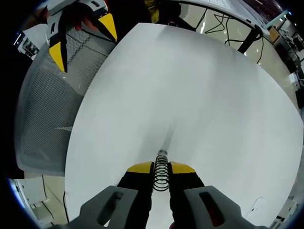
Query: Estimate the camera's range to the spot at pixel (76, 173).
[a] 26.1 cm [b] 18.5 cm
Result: b
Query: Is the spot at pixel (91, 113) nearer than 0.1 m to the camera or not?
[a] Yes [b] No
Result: b
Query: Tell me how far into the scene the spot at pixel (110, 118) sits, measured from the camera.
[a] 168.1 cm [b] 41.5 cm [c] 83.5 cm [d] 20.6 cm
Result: d
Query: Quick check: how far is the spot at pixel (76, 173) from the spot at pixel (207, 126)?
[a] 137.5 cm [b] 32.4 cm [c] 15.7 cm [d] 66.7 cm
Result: b
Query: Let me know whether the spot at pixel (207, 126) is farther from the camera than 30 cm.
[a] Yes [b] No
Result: b
